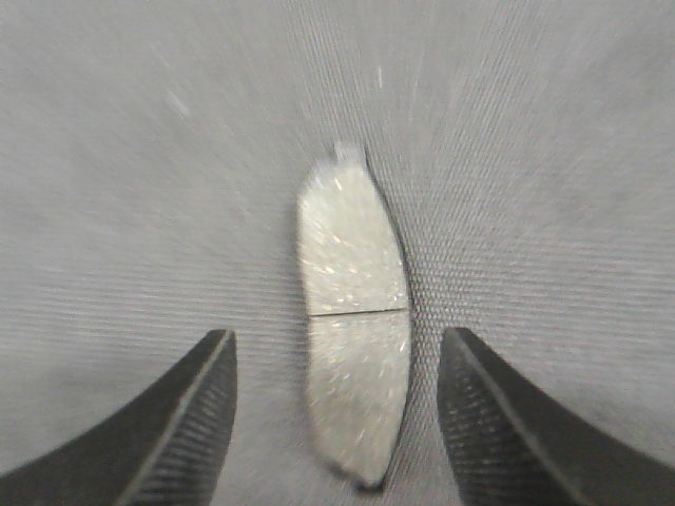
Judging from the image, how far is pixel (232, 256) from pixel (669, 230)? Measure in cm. 15.4 cm or so.
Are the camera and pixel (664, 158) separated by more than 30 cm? nope
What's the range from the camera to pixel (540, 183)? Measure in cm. Its depth is about 18.6 cm.
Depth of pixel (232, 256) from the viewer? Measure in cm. Roughly 19.6 cm.
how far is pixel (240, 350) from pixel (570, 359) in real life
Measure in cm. I get 12.2 cm.
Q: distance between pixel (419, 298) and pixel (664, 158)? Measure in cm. About 9.8 cm, straight-line.
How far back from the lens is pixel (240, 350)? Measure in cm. Maybe 20.8 cm.
